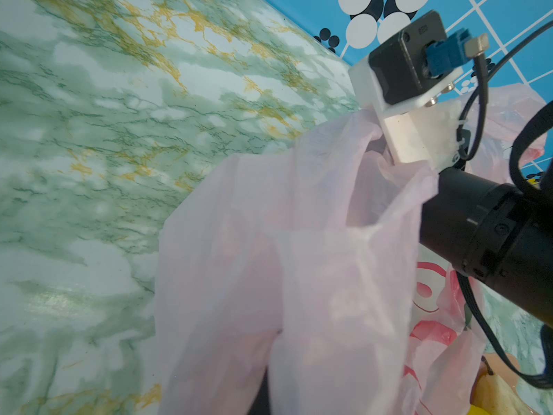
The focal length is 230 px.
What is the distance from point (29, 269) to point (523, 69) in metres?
0.726

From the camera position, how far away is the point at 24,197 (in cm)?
16.9

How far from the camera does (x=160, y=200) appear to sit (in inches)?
8.06

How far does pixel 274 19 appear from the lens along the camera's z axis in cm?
34.8

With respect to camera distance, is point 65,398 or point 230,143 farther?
point 230,143

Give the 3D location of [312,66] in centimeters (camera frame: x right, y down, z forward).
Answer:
(5.9, -21.2, 35.7)

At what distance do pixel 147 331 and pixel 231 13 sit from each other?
0.355 m

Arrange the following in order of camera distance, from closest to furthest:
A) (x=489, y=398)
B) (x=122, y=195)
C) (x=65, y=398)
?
1. (x=65, y=398)
2. (x=122, y=195)
3. (x=489, y=398)

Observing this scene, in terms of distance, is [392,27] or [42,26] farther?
[392,27]

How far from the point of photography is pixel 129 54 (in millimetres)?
229

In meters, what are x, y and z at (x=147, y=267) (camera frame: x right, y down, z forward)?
(-0.097, 0.041, 0.187)

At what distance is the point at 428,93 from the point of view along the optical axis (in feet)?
0.373

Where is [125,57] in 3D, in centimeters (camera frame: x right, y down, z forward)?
(-14.5, -13.5, 22.7)

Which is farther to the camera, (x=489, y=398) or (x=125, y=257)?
(x=489, y=398)

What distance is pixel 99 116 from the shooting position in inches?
7.98

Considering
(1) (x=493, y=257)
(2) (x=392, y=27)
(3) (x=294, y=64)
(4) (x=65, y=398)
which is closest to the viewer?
(1) (x=493, y=257)

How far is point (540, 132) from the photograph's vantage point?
3.91 inches

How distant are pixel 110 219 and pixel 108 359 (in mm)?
87

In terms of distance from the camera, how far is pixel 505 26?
345 millimetres

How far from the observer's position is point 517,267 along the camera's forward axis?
0.106 m

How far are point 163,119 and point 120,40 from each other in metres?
0.087

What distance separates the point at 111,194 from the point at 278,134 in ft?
0.585

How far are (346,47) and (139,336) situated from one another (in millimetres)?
504
